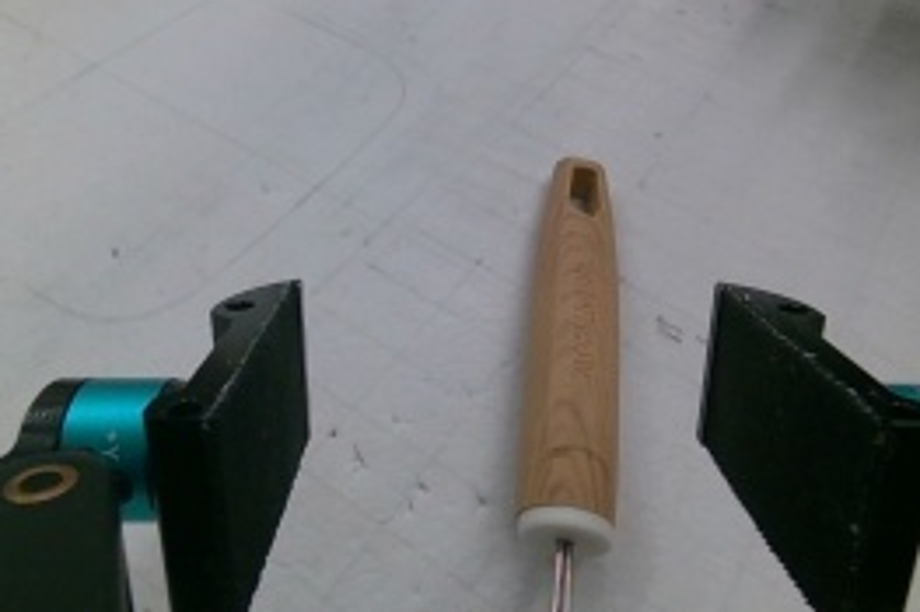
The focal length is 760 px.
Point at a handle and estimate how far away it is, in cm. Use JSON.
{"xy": [571, 410], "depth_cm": 16.9}
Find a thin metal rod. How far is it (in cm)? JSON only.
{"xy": [564, 547], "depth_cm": 15.9}
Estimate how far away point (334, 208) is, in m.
0.230
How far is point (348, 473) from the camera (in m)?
0.178
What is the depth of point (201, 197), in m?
0.230
